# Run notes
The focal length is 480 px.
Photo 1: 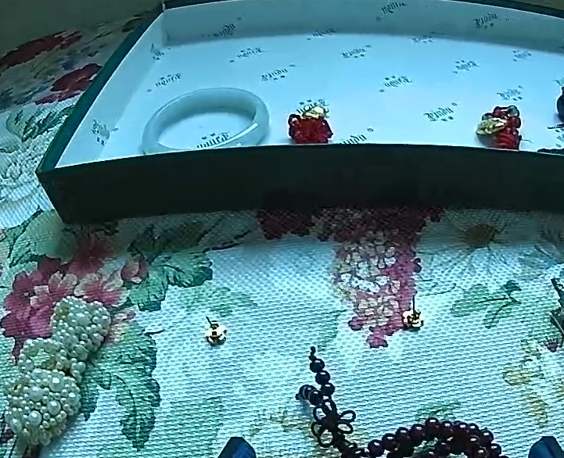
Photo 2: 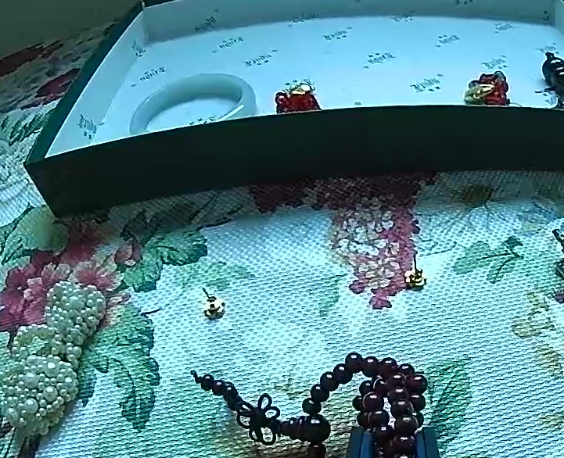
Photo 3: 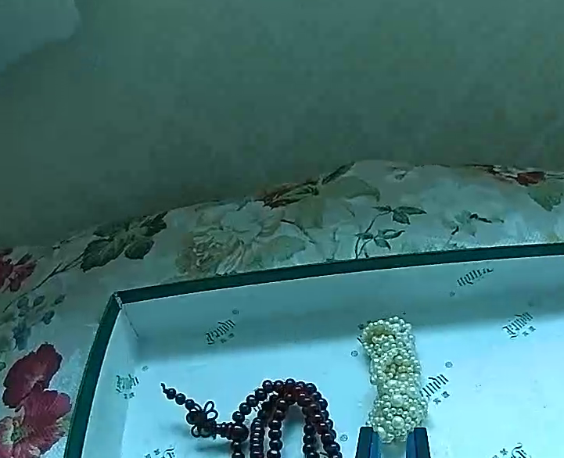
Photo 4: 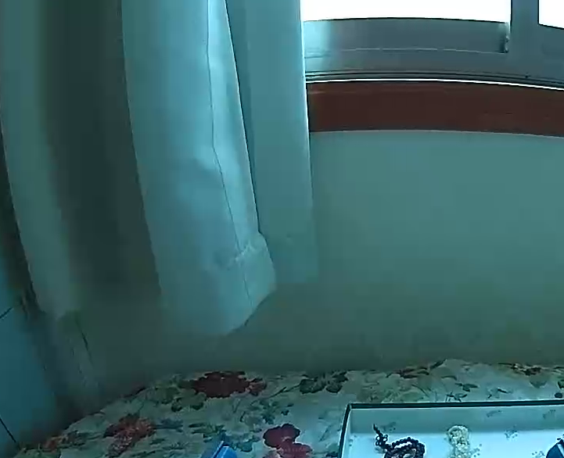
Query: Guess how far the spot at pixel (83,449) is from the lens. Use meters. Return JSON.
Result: {"answer_m": 0.571}
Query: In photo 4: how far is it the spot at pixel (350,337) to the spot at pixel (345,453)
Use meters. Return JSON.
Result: {"answer_m": 0.276}
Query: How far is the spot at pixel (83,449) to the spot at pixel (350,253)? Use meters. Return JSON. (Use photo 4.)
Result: {"answer_m": 0.478}
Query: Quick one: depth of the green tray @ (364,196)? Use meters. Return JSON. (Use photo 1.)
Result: {"answer_m": 0.209}
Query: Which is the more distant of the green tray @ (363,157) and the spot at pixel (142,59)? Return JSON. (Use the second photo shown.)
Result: {"answer": "spot at pixel (142,59)"}
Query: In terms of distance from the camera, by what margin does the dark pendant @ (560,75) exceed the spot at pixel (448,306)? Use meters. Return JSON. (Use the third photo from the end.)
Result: {"answer_m": 0.086}
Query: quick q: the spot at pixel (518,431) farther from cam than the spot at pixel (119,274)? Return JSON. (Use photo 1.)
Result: {"answer": false}
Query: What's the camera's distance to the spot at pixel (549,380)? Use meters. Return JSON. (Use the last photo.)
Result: {"answer_m": 0.591}
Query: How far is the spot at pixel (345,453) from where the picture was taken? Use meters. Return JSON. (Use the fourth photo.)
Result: {"answer_m": 0.487}
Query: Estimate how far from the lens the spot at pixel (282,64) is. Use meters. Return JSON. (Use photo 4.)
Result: {"answer_m": 0.561}
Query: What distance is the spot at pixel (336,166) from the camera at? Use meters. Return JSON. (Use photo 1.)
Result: {"answer_m": 0.196}
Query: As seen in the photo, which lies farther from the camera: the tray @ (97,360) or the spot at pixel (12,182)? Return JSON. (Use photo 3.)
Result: {"answer": "spot at pixel (12,182)"}
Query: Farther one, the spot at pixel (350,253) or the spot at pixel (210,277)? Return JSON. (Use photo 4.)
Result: {"answer": "spot at pixel (350,253)"}
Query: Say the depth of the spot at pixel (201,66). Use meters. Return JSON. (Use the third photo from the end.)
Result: {"answer_m": 0.311}
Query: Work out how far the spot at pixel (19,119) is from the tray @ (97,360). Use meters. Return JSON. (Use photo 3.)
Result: {"answer_m": 0.281}
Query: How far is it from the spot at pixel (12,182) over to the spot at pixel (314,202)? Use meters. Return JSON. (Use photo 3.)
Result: {"answer_m": 0.293}
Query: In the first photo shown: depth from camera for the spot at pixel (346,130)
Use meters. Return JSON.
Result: {"answer_m": 0.255}
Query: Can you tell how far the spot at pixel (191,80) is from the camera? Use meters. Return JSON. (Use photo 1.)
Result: {"answer_m": 0.312}
